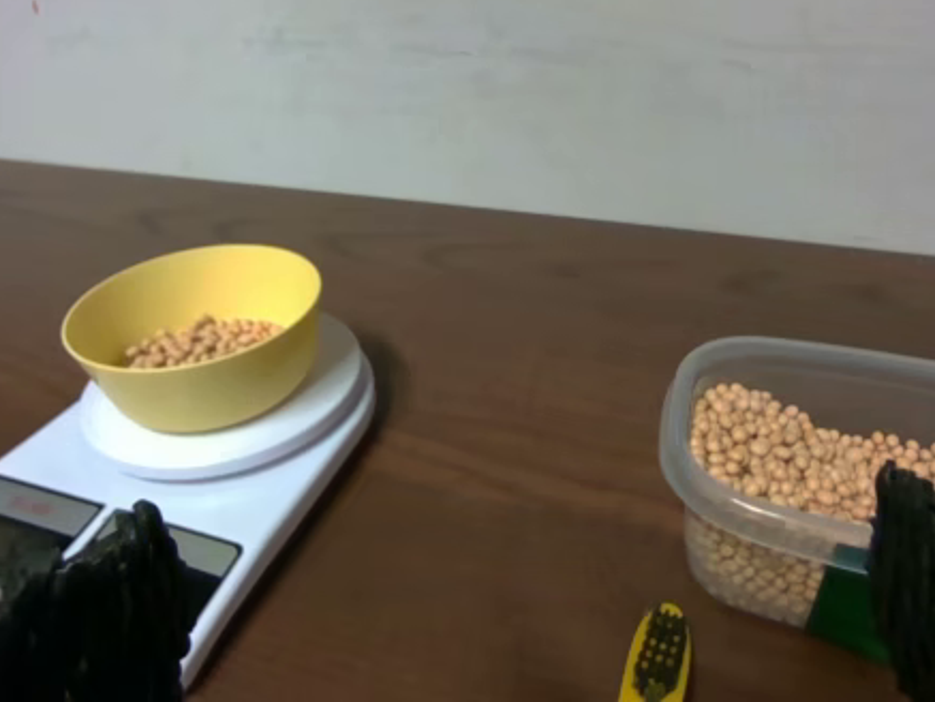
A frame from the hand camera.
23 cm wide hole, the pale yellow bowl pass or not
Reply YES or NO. YES
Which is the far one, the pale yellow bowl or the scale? Looks like the pale yellow bowl.
